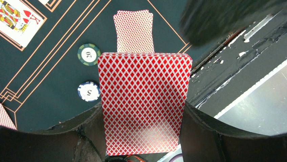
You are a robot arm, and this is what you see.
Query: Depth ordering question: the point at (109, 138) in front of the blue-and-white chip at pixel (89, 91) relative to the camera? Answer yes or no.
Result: Yes.
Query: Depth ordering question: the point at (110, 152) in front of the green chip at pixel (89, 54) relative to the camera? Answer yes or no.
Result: Yes.
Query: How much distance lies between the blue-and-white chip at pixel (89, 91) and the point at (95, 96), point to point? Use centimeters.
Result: approx 1.7 centimeters
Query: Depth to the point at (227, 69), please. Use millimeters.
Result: Somewhere near 309 millimeters.
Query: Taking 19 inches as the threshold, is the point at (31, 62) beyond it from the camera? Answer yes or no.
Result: No.
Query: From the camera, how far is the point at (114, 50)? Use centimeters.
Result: It's 27.4 centimeters away.
